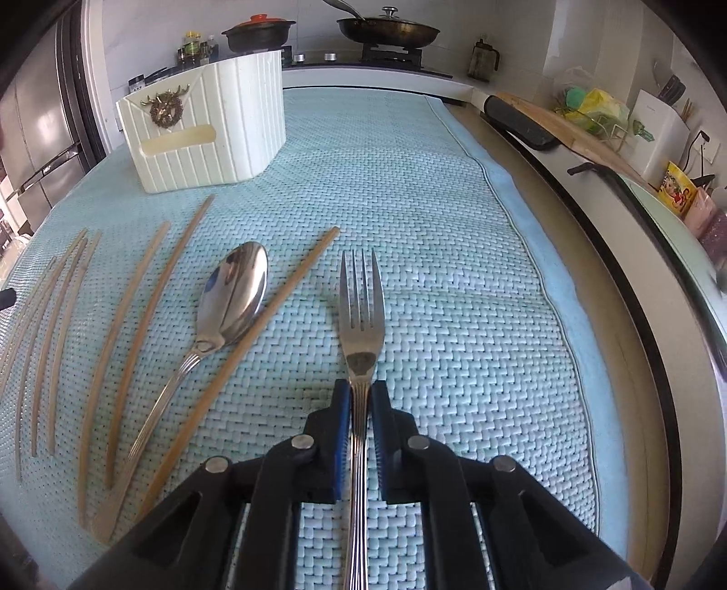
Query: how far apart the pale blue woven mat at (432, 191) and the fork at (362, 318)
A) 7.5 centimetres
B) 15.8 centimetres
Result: B)
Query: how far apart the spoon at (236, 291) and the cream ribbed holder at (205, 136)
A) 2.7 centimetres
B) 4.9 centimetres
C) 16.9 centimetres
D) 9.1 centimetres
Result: C)
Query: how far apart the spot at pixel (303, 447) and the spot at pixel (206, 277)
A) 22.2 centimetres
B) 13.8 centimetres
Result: B)
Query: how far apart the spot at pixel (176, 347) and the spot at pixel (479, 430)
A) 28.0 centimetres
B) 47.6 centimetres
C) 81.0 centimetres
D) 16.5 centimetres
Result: D)
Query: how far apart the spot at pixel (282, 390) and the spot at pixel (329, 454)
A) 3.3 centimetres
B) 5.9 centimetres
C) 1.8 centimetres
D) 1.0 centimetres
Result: B)
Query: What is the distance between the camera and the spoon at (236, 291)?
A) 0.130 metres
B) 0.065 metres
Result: A)
